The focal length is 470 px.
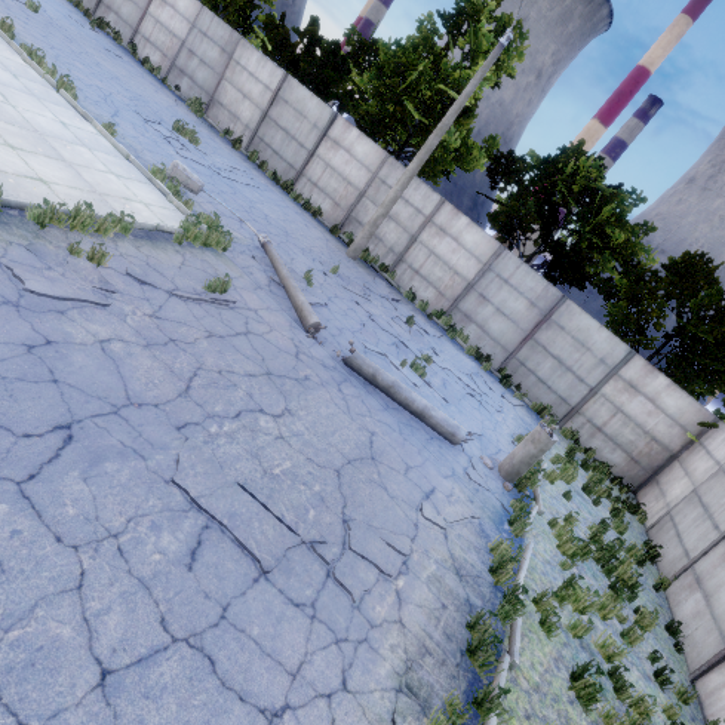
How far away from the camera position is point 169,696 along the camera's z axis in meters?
3.58

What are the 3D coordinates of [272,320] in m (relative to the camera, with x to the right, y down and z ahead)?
(-1.74, -0.83, 9.38)

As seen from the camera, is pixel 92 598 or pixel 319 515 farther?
pixel 319 515

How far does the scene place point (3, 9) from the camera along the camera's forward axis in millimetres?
14890

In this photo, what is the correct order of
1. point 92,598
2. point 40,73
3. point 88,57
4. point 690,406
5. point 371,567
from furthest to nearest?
point 88,57
point 690,406
point 40,73
point 371,567
point 92,598

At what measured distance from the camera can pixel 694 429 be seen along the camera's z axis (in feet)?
49.9

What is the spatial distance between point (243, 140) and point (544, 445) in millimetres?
18407

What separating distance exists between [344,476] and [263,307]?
423cm

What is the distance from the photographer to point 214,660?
3.94 m

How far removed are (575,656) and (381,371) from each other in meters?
5.66

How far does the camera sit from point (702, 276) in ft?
56.1

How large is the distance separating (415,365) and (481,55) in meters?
14.4

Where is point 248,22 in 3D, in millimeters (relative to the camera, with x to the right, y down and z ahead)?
(-5988, -18028, 24811)

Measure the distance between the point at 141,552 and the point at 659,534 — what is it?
13.7 metres

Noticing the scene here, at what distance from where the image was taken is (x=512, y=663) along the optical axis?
5831mm

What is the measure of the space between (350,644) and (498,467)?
20.9ft

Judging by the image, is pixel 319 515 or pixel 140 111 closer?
pixel 319 515

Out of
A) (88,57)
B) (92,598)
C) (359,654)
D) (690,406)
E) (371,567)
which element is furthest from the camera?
(88,57)

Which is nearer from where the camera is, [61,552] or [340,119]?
[61,552]

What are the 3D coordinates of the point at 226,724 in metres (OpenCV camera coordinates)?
(-0.99, 2.64, 3.65)

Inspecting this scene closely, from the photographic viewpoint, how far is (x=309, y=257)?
14386 mm

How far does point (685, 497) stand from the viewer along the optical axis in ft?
42.9

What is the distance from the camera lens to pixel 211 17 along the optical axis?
68.3ft
